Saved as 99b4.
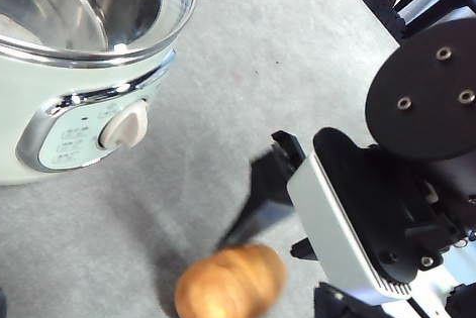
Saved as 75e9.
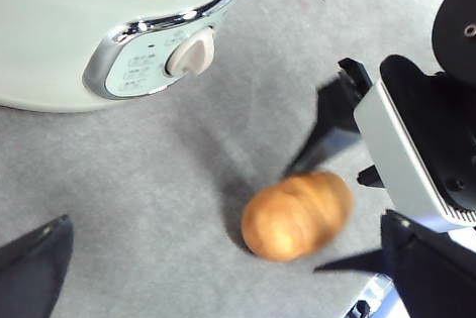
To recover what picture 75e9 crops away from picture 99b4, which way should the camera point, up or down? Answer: up
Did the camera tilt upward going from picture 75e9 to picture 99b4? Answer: yes
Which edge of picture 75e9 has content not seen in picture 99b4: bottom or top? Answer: bottom
